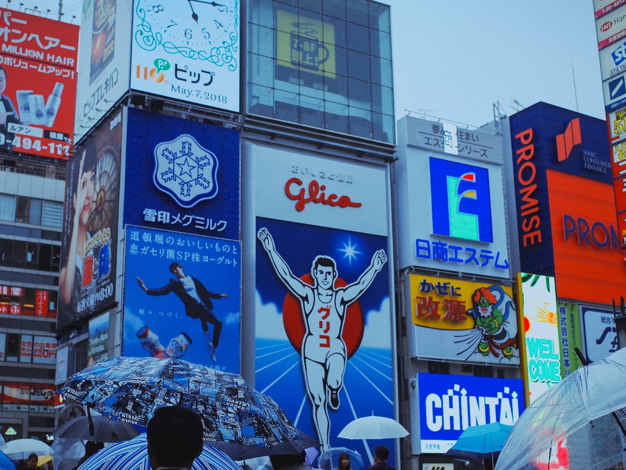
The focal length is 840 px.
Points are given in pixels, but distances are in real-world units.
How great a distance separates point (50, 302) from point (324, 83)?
29103mm

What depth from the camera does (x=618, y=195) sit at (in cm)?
2135

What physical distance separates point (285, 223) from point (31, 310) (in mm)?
28062

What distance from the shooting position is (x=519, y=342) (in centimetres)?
3909

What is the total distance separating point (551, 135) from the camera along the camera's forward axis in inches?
1706

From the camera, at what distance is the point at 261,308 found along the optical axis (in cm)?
3263

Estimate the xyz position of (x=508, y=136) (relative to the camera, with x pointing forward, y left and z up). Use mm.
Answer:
(44653, -10337, 5208)

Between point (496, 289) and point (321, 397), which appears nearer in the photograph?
point (321, 397)

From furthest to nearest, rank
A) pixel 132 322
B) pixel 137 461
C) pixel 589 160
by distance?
pixel 589 160, pixel 132 322, pixel 137 461

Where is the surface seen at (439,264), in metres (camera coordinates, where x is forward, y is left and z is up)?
(37.90, -5.73, -1.32)

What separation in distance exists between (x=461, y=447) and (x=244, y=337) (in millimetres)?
18878

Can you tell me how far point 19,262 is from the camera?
5590 cm

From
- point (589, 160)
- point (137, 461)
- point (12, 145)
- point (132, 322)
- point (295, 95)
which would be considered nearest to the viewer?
point (137, 461)

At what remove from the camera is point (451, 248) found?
126 ft

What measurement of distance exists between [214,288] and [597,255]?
2174 cm

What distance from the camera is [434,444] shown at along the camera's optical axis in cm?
3523

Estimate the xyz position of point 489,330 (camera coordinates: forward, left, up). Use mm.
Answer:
(38307, -8046, -4356)

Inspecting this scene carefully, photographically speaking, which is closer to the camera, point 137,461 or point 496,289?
point 137,461

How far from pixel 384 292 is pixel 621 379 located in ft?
102

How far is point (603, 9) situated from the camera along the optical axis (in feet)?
73.6

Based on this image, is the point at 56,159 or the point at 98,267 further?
the point at 56,159

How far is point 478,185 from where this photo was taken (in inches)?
1572

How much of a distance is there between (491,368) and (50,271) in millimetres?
32171
